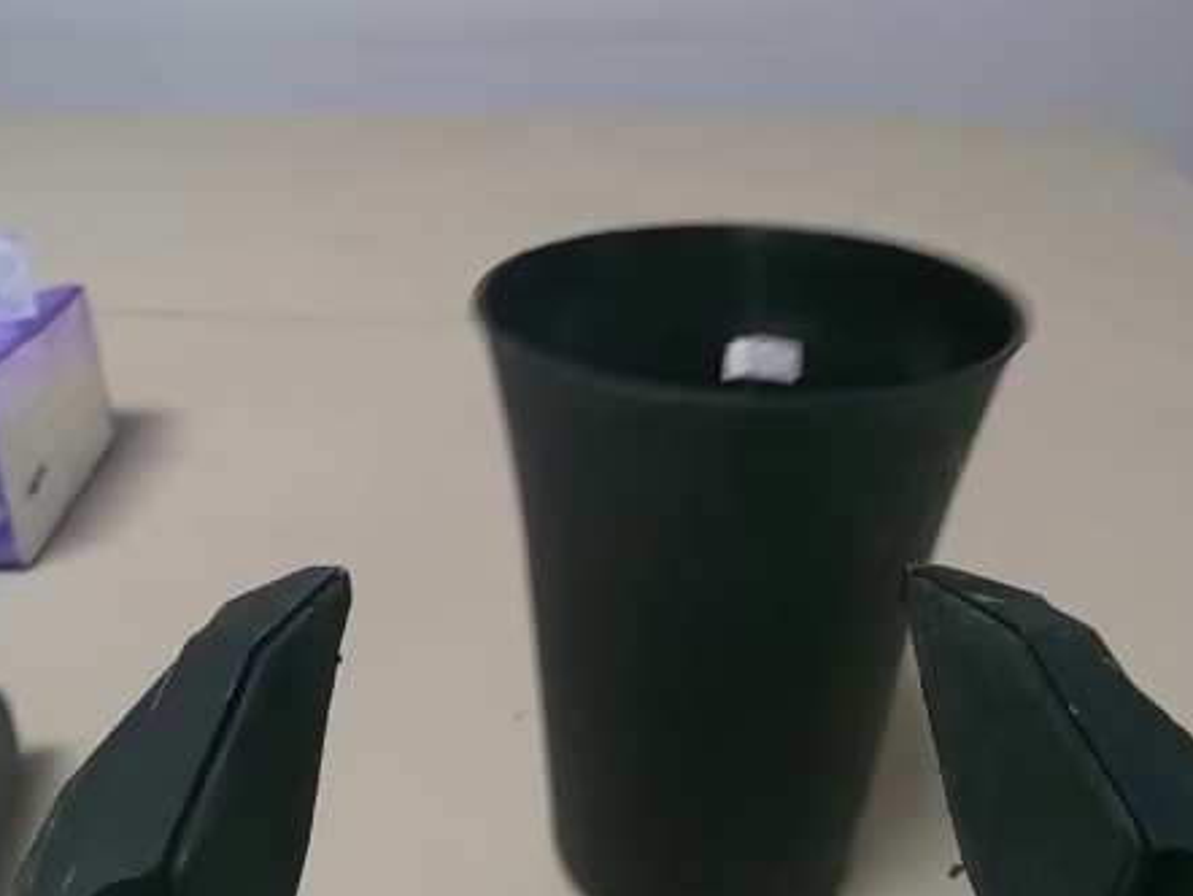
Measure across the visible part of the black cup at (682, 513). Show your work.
Real span ≈ 12.9 cm
Opposite edges: (566, 863), (777, 230)
Span in the image = √((777 − 566)² + (863 − 230)²) = 667 px
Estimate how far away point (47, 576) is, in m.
0.316
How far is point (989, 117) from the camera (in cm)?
99.4
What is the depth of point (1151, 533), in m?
0.328
